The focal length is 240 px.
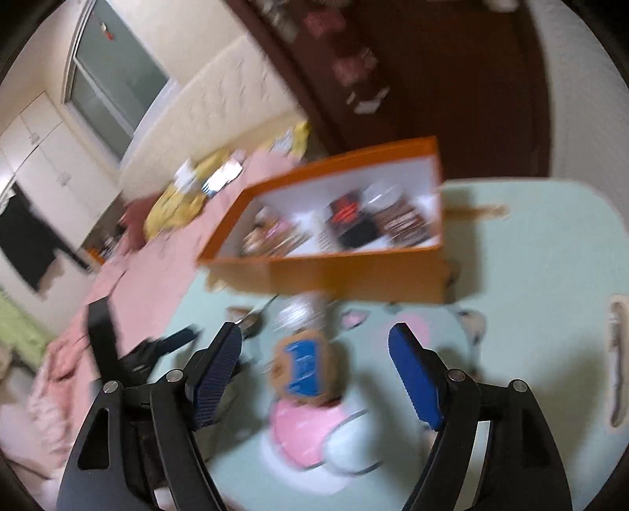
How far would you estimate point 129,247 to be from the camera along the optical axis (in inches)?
49.45

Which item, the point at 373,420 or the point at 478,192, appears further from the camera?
the point at 478,192

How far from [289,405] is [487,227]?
0.722ft

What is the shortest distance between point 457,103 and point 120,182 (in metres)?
2.251

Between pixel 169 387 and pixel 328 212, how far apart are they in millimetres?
210

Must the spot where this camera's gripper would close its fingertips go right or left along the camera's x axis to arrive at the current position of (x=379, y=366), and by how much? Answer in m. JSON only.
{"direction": "right", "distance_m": 0.045}

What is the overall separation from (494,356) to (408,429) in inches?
2.80

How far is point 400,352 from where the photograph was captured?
9.7cm

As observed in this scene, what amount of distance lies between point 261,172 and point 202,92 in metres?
0.468

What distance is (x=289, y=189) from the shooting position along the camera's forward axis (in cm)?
27.5

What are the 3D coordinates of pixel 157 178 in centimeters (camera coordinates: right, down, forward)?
(-100.2, -54.5, 124.9)

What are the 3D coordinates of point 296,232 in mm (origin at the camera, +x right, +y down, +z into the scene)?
(-19, -36, 275)

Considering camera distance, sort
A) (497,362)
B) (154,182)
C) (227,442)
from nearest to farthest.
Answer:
(497,362) → (227,442) → (154,182)

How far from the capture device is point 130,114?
2.869ft

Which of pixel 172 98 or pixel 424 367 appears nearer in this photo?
pixel 424 367

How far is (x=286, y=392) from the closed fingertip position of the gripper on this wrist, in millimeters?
58

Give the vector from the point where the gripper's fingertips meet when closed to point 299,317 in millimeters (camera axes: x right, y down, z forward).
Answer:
(-11, 4, 50)

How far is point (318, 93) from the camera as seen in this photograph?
0.609 metres

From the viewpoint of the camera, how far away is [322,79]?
0.560 metres

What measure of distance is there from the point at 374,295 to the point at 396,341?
2.86 inches

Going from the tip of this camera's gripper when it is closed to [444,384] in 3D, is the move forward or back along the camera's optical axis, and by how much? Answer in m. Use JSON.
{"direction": "back", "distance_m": 0.062}

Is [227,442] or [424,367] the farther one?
[227,442]

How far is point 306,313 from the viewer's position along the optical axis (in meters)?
0.178

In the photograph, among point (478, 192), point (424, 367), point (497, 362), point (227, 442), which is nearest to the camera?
point (424, 367)

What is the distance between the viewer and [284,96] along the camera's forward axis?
642 millimetres

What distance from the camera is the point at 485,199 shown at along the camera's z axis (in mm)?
183

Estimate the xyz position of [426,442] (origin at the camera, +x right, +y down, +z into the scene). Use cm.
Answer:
(6.8, 10.7, 10.2)
